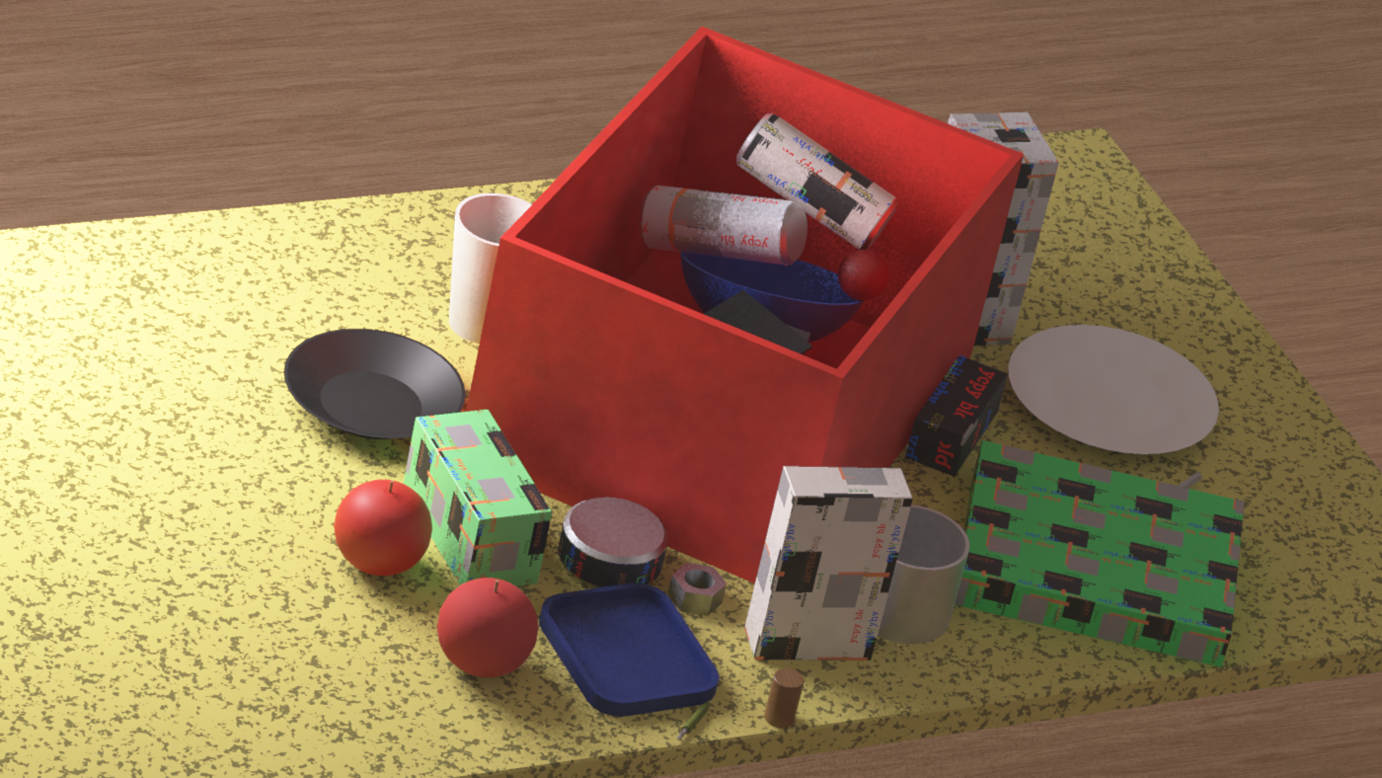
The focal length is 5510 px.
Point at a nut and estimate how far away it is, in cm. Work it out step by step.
Location: (697, 588)
Edge pixels: (669, 584), (723, 593)
Apparent size = sqrt((723 - 669)^2 + (593 - 584)^2) = 55 px
True size ≈ 4.4 cm
Distance from the camera = focal length * true size / apparent size = 5510 * 4.4 / 55 = 440.8 cm
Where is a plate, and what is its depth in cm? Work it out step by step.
Location: (1113, 389)
Edge pixels: (1010, 361), (1216, 417)
Apparent size = sqrt((1216 - 1010)^2 + (417 - 361)^2) = 213 px
True size ≈ 18.2 cm
Distance from the camera = focal length * true size / apparent size = 5510 * 18.2 / 213 = 470.8 cm
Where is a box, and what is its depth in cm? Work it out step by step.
Location: (1102, 553)
Edge pixels: (966, 521), (1236, 585)
Apparent size = sqrt((1236 - 966)^2 + (585 - 521)^2) = 277 px
True size ≈ 22.6 cm
Distance from the camera = focal length * true size / apparent size = 5510 * 22.6 / 277 = 449.6 cm
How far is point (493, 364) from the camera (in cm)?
442.6
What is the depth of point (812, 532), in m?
4.276
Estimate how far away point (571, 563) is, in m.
4.381
